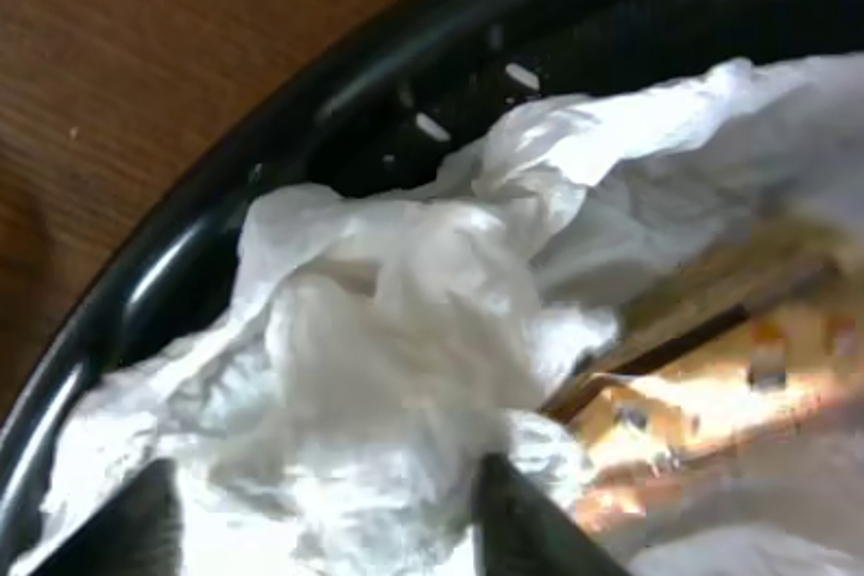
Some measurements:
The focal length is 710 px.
(1) Are my jaws positioned on the right of the wrapper at 736,385? (yes/no)
Solution: No.
(2) After a forward step of 0.02 m, would the gripper's fingertips sit beyond the wrapper at 736,385? (yes/no)
Solution: Yes.
(3) If the wrapper at 736,385 marks the destination, how far should the napkin at 396,321 travel left/right, up/down and forward/back as the camera sees it?
Solution: Right by 0.049 m, then down by 0.010 m, then forward by 0.012 m.
